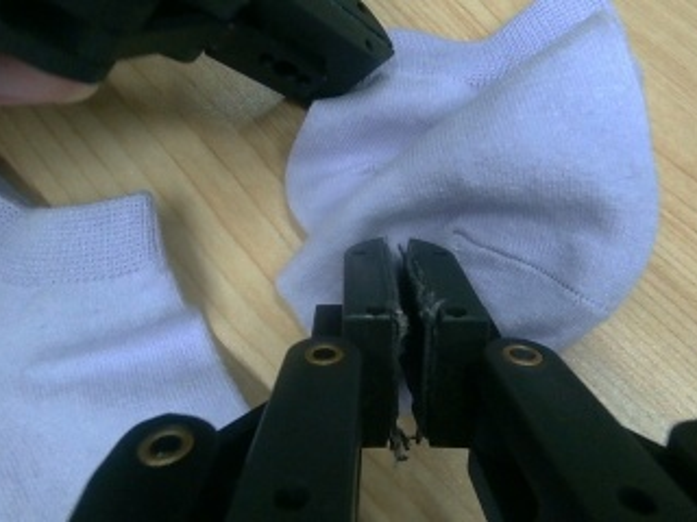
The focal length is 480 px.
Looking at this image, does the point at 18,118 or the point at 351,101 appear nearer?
the point at 351,101

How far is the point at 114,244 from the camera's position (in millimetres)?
98

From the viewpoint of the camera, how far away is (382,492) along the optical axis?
3.97 inches

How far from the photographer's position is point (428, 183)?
0.285ft

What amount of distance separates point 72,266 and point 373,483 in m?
0.079

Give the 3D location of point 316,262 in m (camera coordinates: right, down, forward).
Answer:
(-0.006, 0.000, 0.096)

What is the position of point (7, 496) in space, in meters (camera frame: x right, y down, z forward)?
(-0.069, 0.048, 0.095)

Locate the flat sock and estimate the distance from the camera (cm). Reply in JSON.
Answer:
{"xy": [29, 327], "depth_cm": 10.0}

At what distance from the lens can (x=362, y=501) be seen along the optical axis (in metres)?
0.100

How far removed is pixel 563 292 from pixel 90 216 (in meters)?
0.094

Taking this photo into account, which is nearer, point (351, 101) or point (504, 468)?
point (504, 468)

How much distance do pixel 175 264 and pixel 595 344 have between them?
0.102 m

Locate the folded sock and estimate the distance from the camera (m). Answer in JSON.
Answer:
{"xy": [517, 164], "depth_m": 0.080}

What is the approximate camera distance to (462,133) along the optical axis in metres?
0.084

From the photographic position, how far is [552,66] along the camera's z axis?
8.4cm

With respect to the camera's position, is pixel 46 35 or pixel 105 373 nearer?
pixel 46 35

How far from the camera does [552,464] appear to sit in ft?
0.160

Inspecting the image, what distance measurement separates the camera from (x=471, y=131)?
0.084 meters

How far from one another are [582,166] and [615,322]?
5.3cm
